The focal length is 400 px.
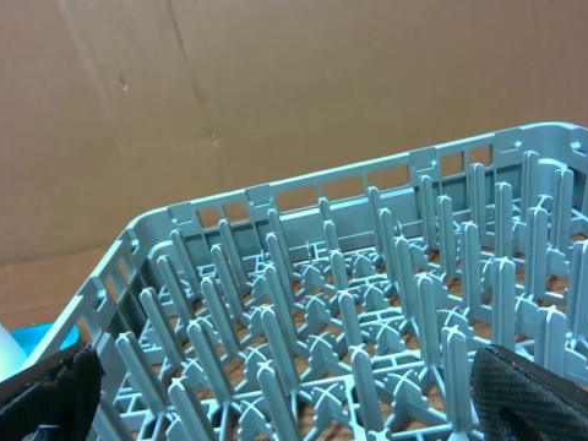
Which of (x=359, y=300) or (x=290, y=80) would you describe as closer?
(x=359, y=300)

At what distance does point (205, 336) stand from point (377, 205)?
247 mm

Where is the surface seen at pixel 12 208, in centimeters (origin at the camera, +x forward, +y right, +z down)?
(64.8, -46.9, -1.9)

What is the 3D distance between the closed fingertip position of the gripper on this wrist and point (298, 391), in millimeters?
230

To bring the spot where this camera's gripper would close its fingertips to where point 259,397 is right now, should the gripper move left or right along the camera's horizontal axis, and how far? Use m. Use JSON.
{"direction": "left", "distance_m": 0.025}

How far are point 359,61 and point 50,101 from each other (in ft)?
1.464

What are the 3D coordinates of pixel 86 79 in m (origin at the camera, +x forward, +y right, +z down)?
(0.552, -0.294, -0.200)

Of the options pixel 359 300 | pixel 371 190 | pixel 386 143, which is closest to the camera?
pixel 359 300

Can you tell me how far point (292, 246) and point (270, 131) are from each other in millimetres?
194

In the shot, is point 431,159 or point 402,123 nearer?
point 431,159

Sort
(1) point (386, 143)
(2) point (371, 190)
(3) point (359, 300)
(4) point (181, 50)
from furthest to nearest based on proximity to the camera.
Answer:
(1) point (386, 143), (4) point (181, 50), (2) point (371, 190), (3) point (359, 300)

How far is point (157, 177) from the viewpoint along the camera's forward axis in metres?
0.616

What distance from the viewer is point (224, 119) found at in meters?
0.574

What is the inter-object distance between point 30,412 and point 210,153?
55.1 centimetres

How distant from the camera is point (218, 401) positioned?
0.308m

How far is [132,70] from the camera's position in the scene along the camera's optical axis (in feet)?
1.793

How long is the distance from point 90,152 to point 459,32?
55.4cm

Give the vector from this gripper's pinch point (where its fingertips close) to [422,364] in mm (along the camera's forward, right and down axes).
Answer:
(202, 97, 73)

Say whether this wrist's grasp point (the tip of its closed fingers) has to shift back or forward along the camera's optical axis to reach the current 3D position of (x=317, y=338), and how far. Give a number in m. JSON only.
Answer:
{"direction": "forward", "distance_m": 0.238}

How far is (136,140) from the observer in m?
0.590

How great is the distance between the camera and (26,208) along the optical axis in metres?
0.647

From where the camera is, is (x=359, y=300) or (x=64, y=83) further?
(x=64, y=83)

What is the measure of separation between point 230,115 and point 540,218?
410 mm

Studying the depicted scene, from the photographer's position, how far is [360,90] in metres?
0.552

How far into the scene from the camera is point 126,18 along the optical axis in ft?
1.697

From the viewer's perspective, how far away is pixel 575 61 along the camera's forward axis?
0.531m

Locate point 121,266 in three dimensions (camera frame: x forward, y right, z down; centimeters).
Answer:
(41.9, -18.4, 4.9)
